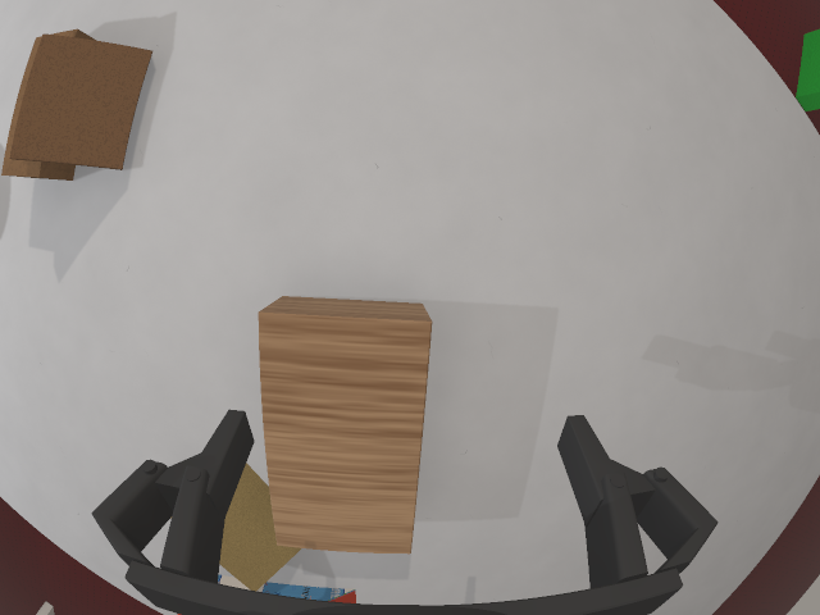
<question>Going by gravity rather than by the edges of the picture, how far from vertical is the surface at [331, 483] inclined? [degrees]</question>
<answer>90</answer>
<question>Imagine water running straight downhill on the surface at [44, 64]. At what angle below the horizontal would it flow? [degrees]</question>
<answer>38</answer>
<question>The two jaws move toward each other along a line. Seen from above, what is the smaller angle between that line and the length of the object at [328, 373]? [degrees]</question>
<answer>87</answer>
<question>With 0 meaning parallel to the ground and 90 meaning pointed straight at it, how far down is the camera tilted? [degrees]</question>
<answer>79</answer>
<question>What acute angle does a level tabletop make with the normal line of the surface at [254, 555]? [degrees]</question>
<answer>56</answer>
